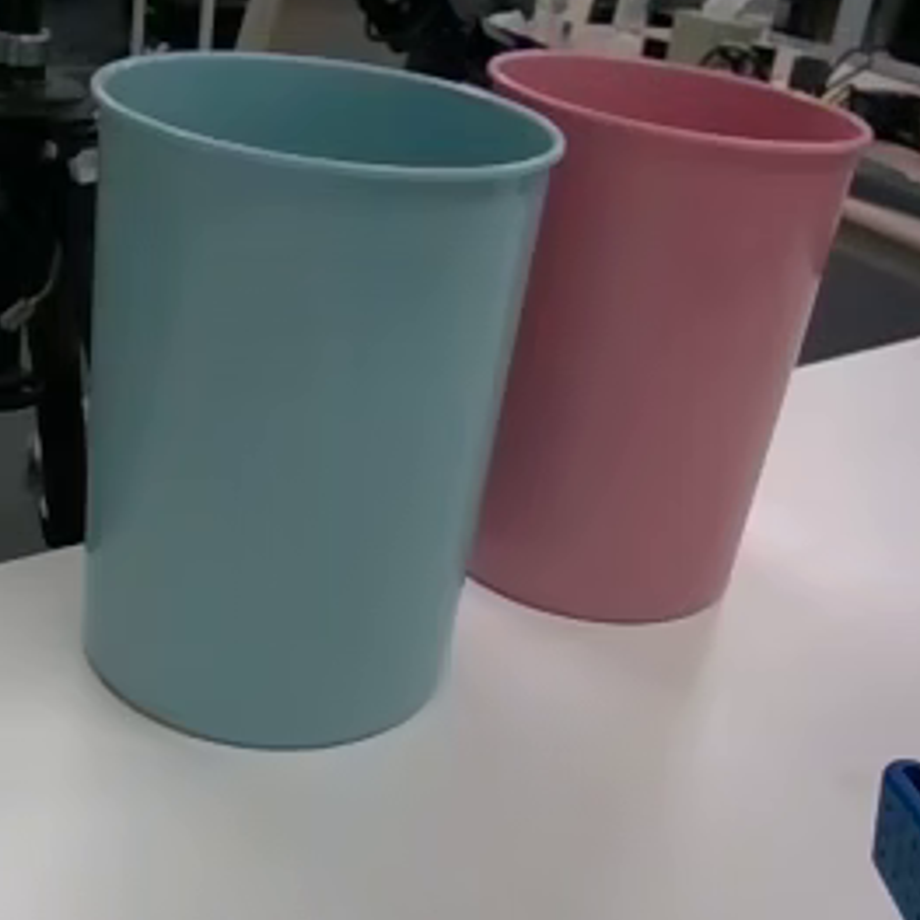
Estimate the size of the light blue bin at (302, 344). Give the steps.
True size ≈ 26.5 cm
Opposite edges: (315, 744), (329, 65)
Size in pixels = √((329 − 315)² + (744 − 65)²) = 679 px
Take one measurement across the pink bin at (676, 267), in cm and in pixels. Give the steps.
True size ≈ 26.1 cm
Opposite edges: (661, 616), (681, 67)
Size in pixels = √((681 − 661)² + (616 − 67)²) = 549 px
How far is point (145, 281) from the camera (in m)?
0.441
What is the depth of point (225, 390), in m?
0.441
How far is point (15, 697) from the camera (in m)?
0.514
